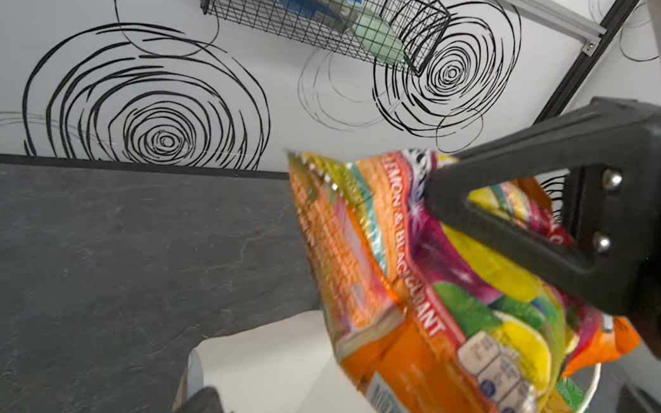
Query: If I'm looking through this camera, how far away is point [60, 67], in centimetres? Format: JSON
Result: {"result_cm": 61.8}
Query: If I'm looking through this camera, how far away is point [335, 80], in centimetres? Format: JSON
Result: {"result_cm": 73.3}
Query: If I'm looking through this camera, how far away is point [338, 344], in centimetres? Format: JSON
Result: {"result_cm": 15.0}
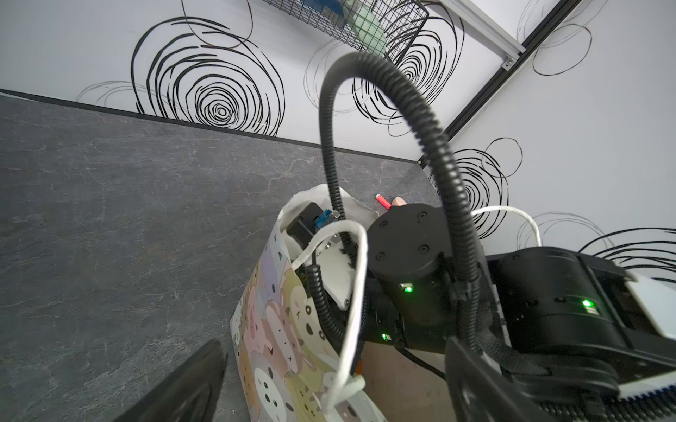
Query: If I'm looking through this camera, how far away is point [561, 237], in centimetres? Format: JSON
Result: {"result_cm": 63.5}
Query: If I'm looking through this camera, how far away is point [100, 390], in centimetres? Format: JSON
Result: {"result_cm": 26.4}
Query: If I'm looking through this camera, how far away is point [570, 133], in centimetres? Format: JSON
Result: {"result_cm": 62.3}
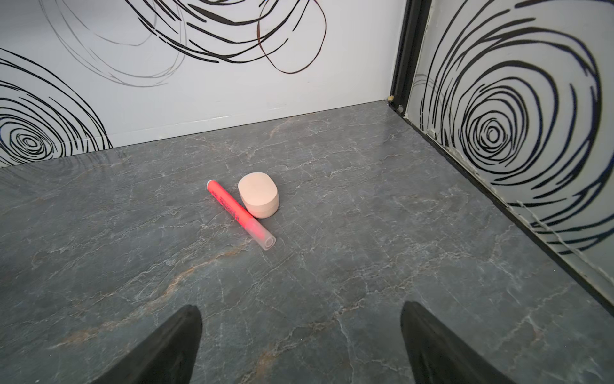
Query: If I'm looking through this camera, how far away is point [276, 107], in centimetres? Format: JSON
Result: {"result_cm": 45.2}
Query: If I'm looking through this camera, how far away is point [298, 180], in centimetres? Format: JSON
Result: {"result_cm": 29.4}
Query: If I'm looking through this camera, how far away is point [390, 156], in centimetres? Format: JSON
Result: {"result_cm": 30.9}
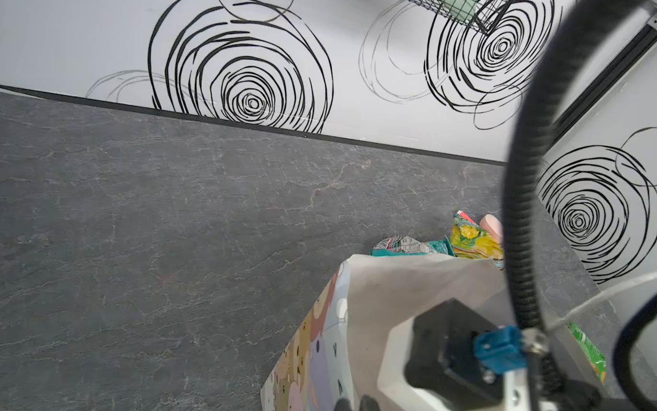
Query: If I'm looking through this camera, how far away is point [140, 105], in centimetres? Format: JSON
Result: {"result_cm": 59.6}
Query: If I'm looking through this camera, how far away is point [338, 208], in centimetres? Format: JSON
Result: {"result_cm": 56.1}
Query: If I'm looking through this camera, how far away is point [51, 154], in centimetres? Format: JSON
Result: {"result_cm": 46.3}
